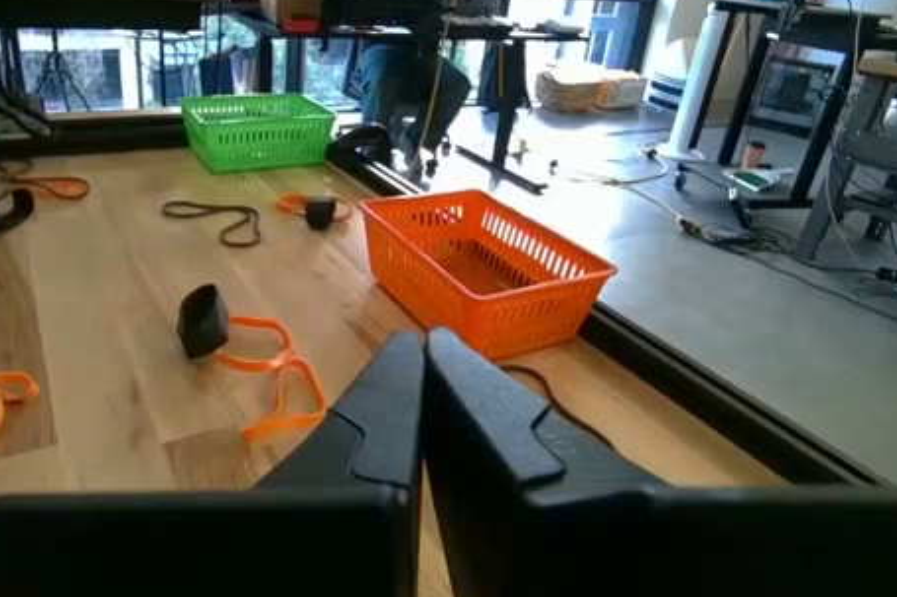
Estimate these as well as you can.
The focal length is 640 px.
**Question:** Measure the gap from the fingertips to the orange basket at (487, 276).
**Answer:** 0.385 m.

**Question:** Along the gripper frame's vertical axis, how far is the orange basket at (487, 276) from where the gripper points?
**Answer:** Down by 0.137 m.

